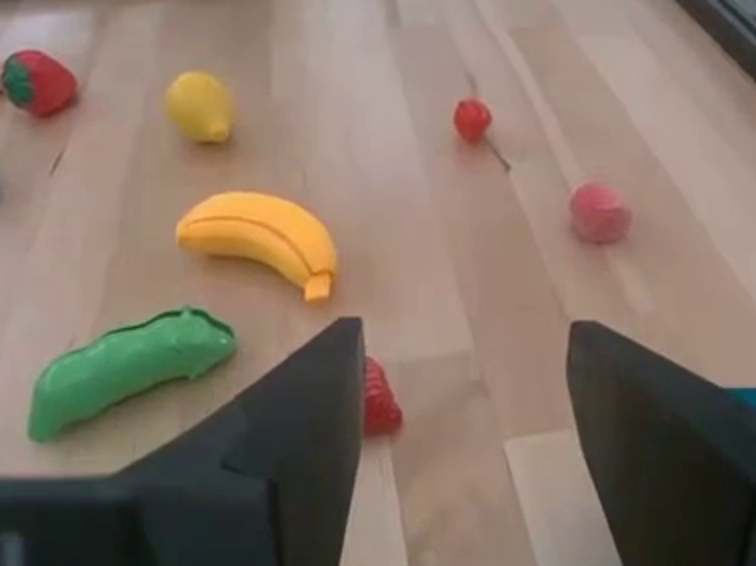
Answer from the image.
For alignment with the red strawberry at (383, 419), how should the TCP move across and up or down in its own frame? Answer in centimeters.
2 cm left, then 11 cm down.
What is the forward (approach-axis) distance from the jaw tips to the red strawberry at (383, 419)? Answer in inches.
5 in.
